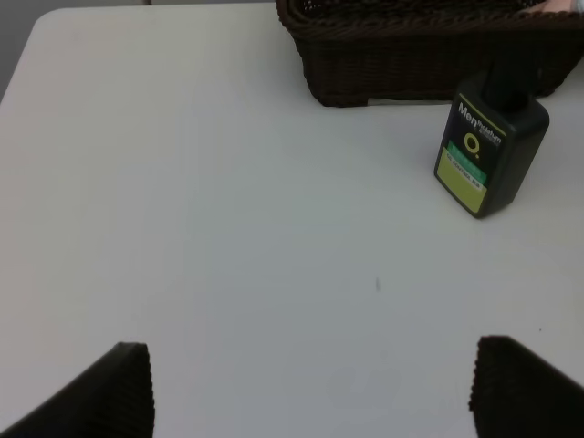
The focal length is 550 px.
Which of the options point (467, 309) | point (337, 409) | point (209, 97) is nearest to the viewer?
point (337, 409)

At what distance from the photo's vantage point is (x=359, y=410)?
344mm

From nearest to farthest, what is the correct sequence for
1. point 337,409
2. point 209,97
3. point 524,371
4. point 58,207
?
point 524,371 → point 337,409 → point 58,207 → point 209,97

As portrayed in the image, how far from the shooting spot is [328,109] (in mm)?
521

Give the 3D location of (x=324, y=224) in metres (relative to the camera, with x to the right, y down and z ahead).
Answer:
(0.022, 0.001, 0.436)

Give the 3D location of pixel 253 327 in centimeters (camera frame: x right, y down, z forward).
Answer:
(-3.0, 7.2, 38.0)

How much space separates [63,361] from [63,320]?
31 mm

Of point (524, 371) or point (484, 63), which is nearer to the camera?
point (524, 371)

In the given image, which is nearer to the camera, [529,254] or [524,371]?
[524,371]

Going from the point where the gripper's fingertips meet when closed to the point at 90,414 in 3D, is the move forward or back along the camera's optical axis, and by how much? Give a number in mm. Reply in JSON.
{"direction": "back", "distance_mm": 32}

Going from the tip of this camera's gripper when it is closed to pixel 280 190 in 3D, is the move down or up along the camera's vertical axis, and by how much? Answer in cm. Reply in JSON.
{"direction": "up", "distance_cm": 5.7}

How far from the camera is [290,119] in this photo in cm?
51.3

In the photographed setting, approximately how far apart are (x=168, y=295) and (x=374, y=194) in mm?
182

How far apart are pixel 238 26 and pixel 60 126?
220mm

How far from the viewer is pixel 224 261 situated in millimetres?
415

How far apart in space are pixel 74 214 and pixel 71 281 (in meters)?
0.06

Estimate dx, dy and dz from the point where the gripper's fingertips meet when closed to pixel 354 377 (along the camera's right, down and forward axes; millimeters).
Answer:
(34, 70, 233)

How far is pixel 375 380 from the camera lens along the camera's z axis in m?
0.35

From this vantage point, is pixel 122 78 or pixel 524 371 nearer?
pixel 524 371

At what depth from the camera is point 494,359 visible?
11.0 centimetres

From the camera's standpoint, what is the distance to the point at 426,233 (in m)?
0.43

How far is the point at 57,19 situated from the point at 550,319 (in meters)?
0.57

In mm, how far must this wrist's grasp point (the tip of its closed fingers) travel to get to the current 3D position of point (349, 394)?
241

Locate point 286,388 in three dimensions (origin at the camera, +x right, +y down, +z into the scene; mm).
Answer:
(-6, 106, 353)

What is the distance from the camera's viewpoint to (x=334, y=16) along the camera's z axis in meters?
0.56

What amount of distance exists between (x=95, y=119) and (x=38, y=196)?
3.84 inches

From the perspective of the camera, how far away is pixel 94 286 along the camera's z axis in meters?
0.40
